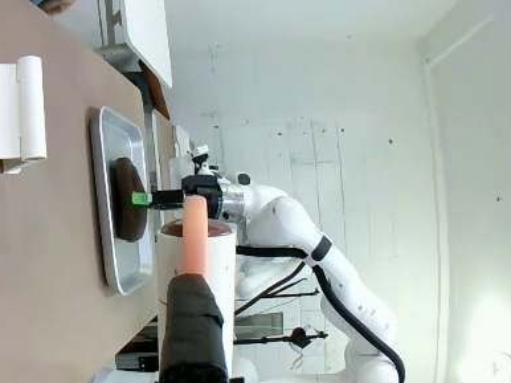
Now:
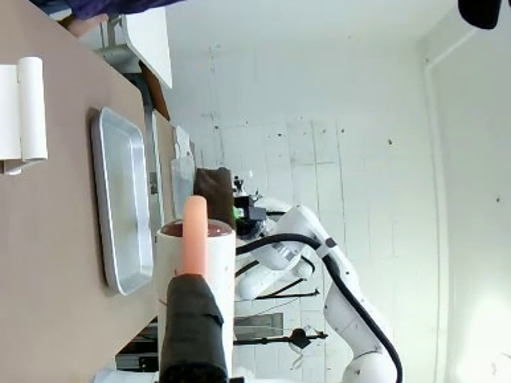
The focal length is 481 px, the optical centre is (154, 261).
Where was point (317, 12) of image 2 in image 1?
[316, 12]
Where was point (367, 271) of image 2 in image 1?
[367, 270]
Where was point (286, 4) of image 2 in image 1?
[286, 4]
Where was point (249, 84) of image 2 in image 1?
[249, 83]
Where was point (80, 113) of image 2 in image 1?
[79, 112]
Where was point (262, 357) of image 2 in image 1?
[262, 356]
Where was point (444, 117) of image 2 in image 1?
[444, 116]
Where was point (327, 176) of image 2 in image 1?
[327, 176]
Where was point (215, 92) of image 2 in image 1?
[215, 91]
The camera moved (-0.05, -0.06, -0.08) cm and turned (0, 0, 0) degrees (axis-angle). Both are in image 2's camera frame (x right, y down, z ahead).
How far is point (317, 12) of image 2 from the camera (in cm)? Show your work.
In image 1: (316, 12)
Lens distortion: too large to triangulate
Depth by eye ≈ 292.3 cm
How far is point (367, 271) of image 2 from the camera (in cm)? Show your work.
In image 1: (367, 270)
Lens distortion: too large to triangulate
Depth by eye ≈ 352.7 cm
